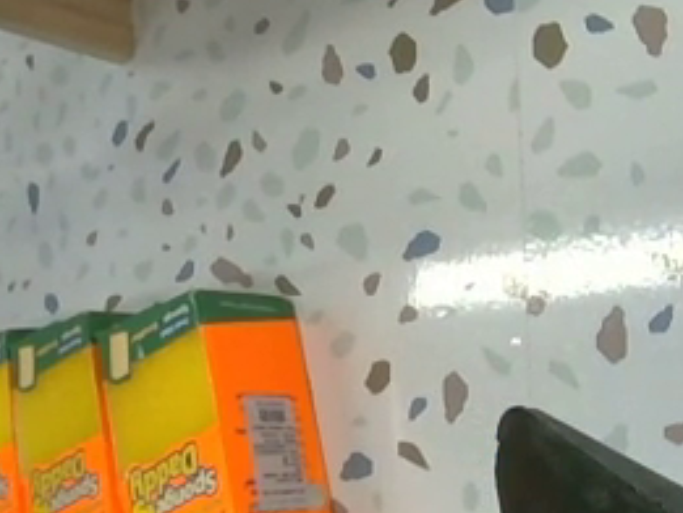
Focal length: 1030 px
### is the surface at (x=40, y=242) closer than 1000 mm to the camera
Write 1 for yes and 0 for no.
1

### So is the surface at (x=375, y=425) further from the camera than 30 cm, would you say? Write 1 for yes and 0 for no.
1

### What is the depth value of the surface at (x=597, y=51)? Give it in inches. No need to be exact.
roughly 16 in

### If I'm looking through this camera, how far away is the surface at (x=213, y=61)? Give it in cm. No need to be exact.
roughly 55 cm

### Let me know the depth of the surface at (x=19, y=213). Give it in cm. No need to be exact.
roughly 65 cm

